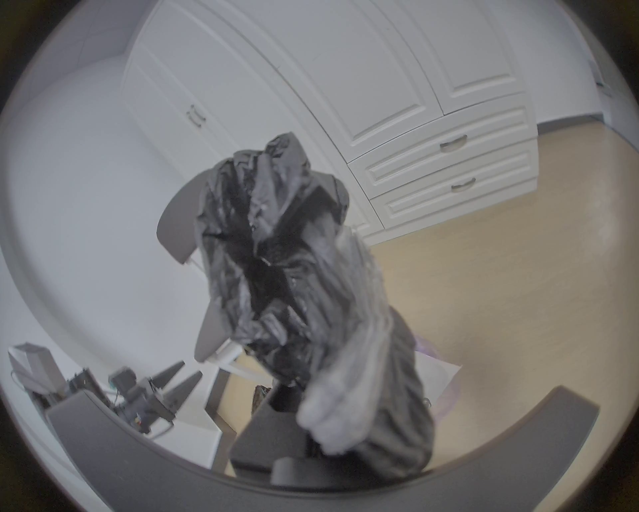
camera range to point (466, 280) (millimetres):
485
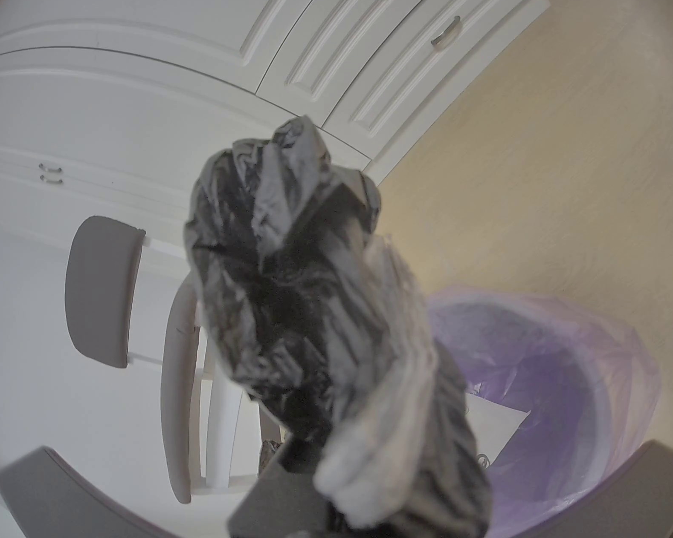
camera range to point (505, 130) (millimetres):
360
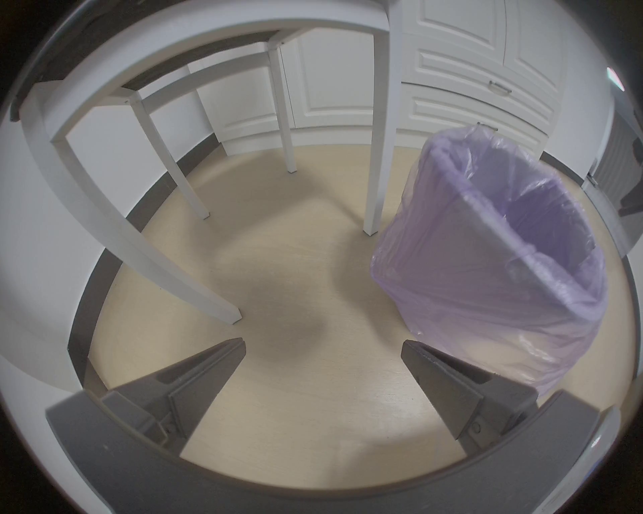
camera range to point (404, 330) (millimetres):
258
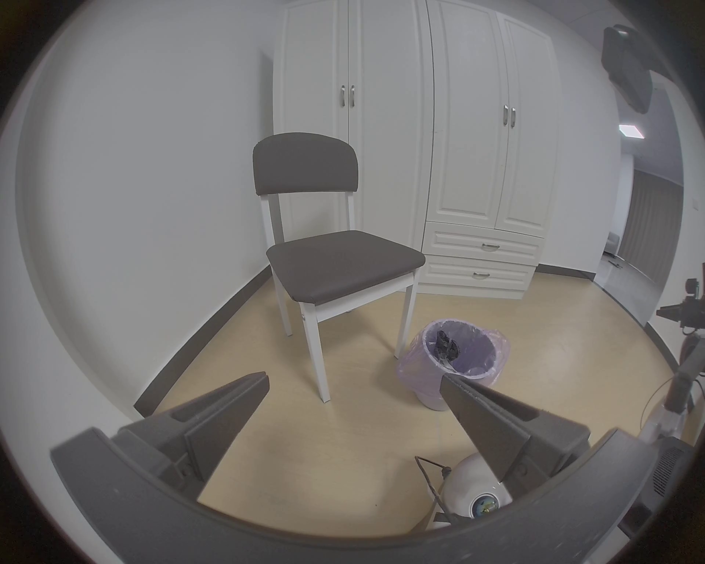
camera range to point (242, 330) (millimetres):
850
